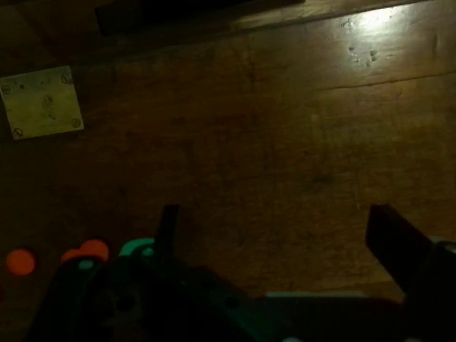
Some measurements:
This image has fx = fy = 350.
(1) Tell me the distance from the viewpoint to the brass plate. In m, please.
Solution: 0.363
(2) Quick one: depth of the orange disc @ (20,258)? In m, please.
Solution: 0.404
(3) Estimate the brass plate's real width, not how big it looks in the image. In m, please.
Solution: 0.078
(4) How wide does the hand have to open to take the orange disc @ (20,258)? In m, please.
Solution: 0.035
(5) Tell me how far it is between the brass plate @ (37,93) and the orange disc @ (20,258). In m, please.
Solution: 0.191
